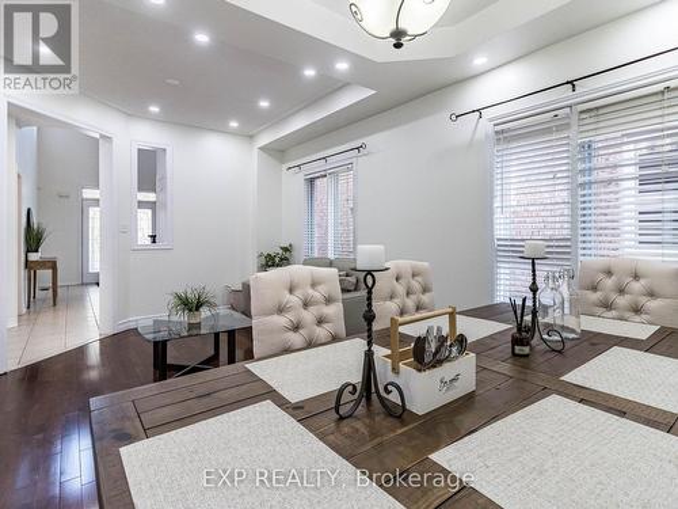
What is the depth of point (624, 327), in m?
1.614
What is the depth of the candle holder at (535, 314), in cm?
146.1
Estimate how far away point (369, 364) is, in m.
0.924
